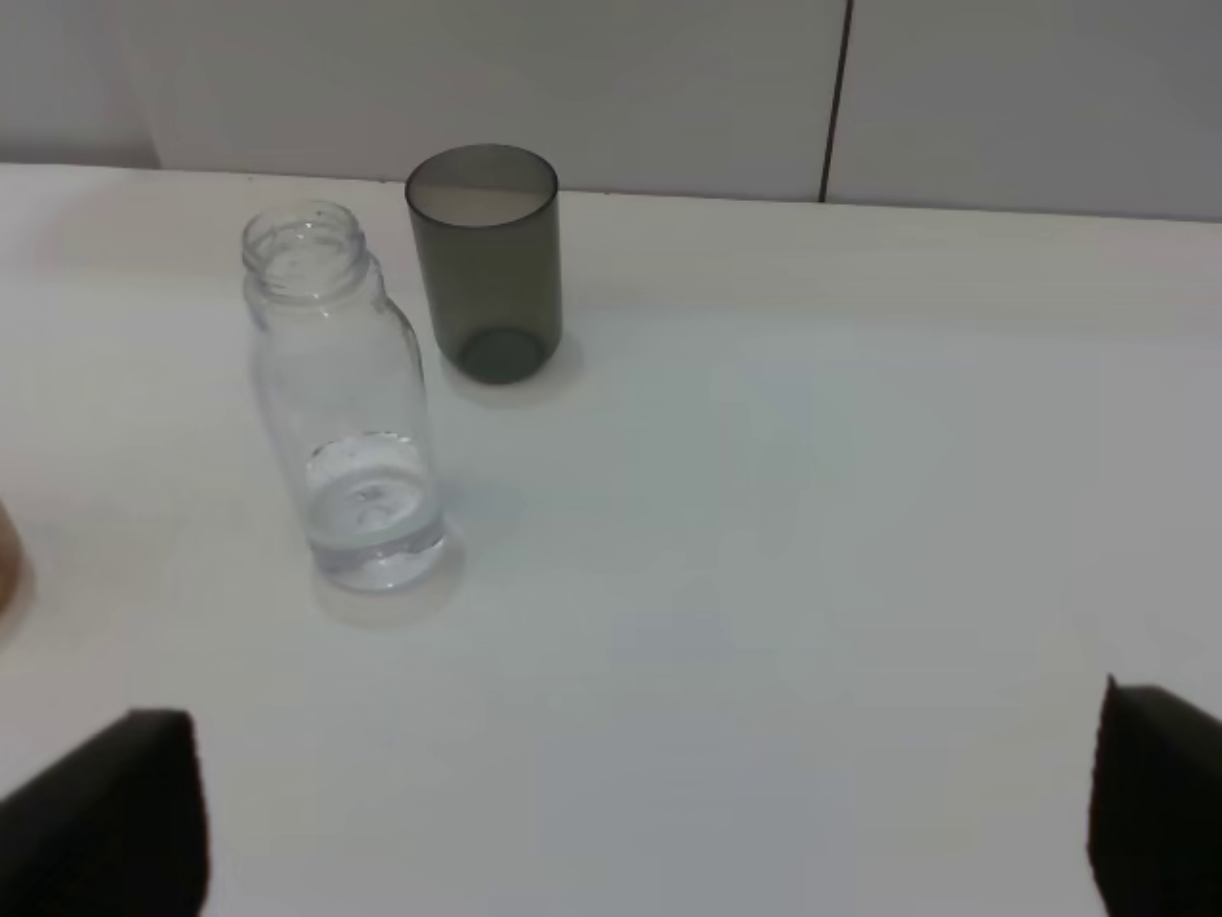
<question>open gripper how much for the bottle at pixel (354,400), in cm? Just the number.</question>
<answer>5.6</answer>
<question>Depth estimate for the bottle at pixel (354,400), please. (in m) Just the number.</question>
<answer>0.395</answer>
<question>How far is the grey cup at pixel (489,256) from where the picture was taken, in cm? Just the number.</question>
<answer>49.0</answer>
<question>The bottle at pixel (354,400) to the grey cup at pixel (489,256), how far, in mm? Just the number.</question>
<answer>120</answer>
